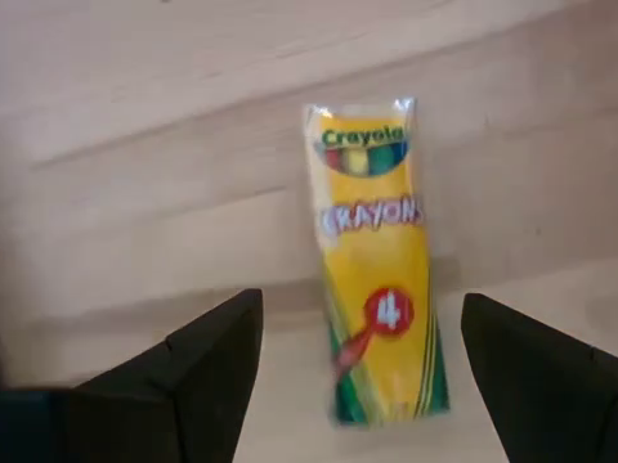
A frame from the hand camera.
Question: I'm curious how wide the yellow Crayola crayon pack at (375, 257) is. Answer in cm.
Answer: 3.2 cm

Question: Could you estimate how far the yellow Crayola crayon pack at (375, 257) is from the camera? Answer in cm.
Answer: 12.3 cm

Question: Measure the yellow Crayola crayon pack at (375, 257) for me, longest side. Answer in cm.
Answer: 9.6 cm

